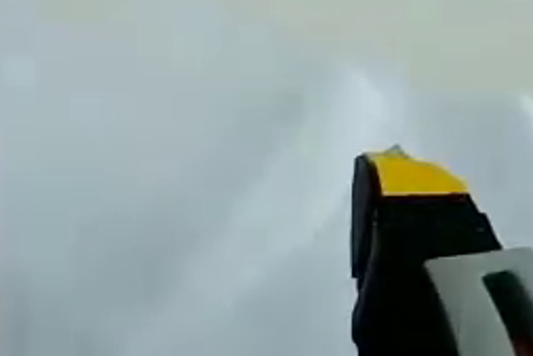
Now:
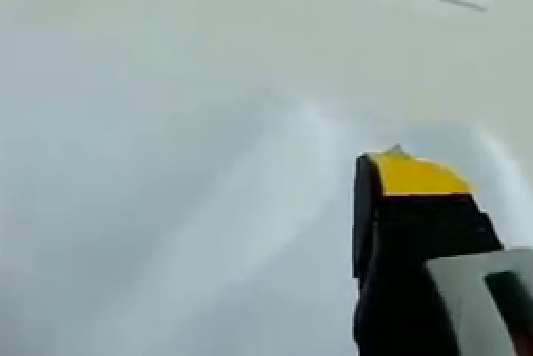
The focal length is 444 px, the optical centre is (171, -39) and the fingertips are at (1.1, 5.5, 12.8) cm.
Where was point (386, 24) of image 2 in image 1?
out of view
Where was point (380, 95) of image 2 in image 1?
[418, 69]
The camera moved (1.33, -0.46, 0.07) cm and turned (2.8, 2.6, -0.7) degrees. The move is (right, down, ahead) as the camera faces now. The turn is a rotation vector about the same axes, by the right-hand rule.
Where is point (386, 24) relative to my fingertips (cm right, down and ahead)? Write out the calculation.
Match in image 1: out of view, so can't triangulate
Estimated depth ~ 29.3 cm
Right of the camera ~ 15.6 cm
Down from the camera ~ 4.6 cm
From the fingertips = (right, down, depth) - fingertips = (15.6, 4.6, 29.3) - (1.1, 5.5, 12.8) = (14.5, -0.9, 16.5) cm
Between the fingers? no
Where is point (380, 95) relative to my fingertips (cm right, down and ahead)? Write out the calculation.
Match in image 1: (418, 69)
Lens distortion: too large to triangulate
Estimated depth ~ 22.2 cm
Right of the camera ~ 11.7 cm
Down from the camera ~ 7.6 cm
From the fingertips = (right, down, depth) - fingertips = (11.7, 7.6, 22.2) - (1.1, 5.5, 12.8) = (10.6, 2.1, 9.4) cm
Between the fingers? no
